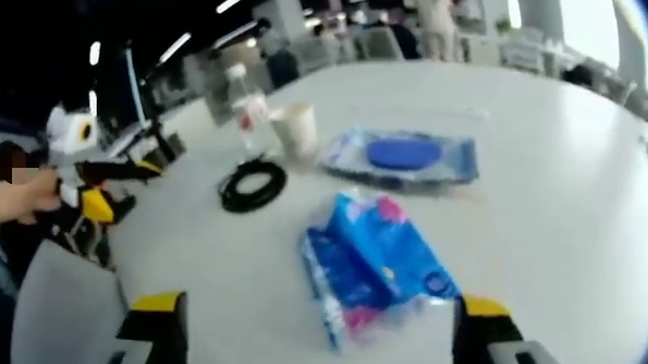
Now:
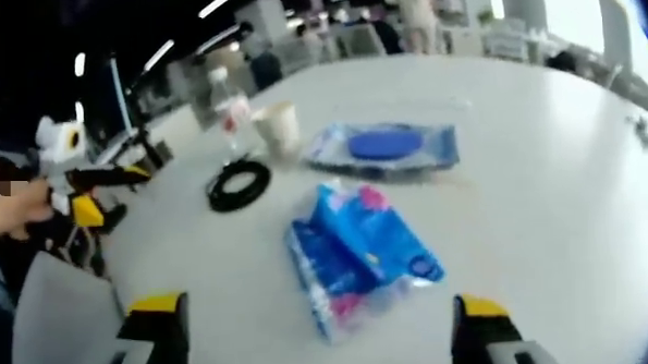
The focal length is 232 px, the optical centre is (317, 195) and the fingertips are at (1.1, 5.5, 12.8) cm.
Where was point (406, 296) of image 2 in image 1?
[420, 314]
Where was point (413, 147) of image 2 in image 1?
[432, 158]
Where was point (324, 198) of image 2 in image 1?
[341, 207]
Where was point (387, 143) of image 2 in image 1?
[406, 152]
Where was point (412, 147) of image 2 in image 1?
[431, 158]
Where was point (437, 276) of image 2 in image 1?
[451, 293]
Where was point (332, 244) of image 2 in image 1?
[349, 255]
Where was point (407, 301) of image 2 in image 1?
[421, 318]
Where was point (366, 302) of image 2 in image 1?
[381, 318]
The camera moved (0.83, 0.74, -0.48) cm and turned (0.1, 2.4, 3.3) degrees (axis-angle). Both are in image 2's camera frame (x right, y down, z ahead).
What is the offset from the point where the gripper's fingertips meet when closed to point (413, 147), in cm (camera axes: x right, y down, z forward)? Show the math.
Match in image 1: (432, 158)
Lens distortion: small
Corrected for the turn = (432, 158) rotated by (-0.1, -2.4, -3.3) degrees = (418, 153)
Disparity in y = 153 - 147 = 6 px, too small to triangulate
Depth by eye: about 27.6 cm
Right of the camera: about 12.4 cm
Down from the camera: about -6.1 cm
Offset = (right, down, depth) - fingertips = (12.4, -6.1, 27.6) - (1.1, 5.5, 12.8) = (11.3, -11.6, 14.8) cm
Between the fingers? no
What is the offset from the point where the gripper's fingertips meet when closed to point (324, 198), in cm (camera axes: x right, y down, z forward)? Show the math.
Match in image 1: (341, 207)
Lens distortion: small
Corrected for the turn = (341, 207) rotated by (-0.1, -2.4, -3.3) degrees = (332, 206)
Disparity in x = 332 - 324 = 8 px, too small to triangulate
Depth by eye: about 22.3 cm
Right of the camera = (x - centre x) * depth / focal length = (324 - 317) * 22.3 / 232 = 0.7 cm
Down from the camera = (y - centre y) * depth / focal length = (198 - 195) * 22.3 / 232 = 0.3 cm
Offset = (right, down, depth) - fingertips = (0.7, 0.3, 22.3) - (1.1, 5.5, 12.8) = (-0.4, -5.2, 9.5) cm
Between the fingers? no
